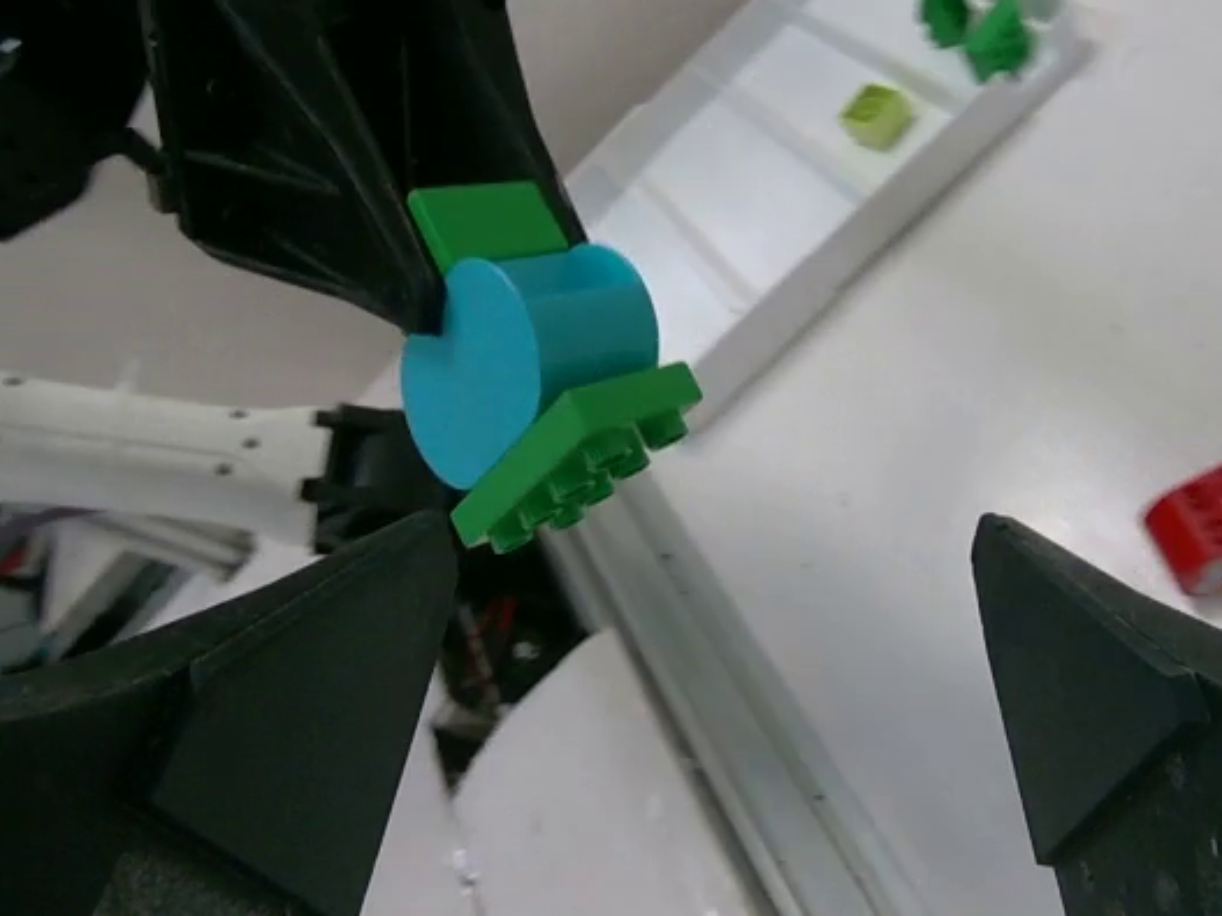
Would denying that the dark green lego seen at (1000, 42) is to the left of the small dark green plastic brick seen at (464, 221) be a mistake?
no
If the dark green lego seen at (1000, 42) were stacked directly on top of the small dark green plastic brick seen at (464, 221), which way would the dark green lego seen at (1000, 42) have to shift sideways in the image: right or left?
left
Suppose the image is mirrored top-to-bottom; is the small dark green plastic brick seen at (464, 221) then positioned higher in it than the dark green lego seen at (1000, 42)?
yes
Would the small dark green plastic brick seen at (464, 221) need a longer hook than the dark green lego seen at (1000, 42) to pull it in to the camera?
no
In a depth visualization where nearer surfaces are drawn brighter, which would appear darker, the small dark green plastic brick seen at (464, 221) or the dark green lego seen at (1000, 42)?
the dark green lego
